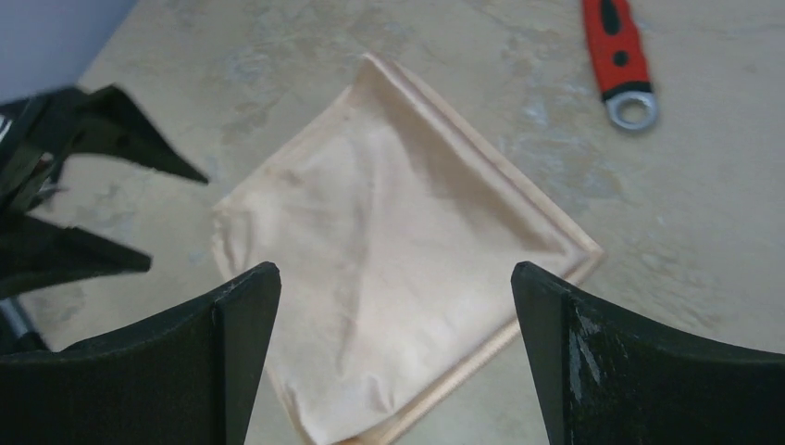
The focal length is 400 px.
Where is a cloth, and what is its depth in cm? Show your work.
Pixel: (391, 212)
Edge pixels: (269, 371), (494, 148)
Size in pixels = √((494 − 269)² + (371 − 148)²) = 317 px
True size ≈ 26.1 cm
Depth = focal length × true size / size in pixels = 400 × 26.1 / 317 = 32.9 cm
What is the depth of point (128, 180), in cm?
44.7
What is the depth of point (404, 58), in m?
0.37
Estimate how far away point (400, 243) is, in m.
0.33
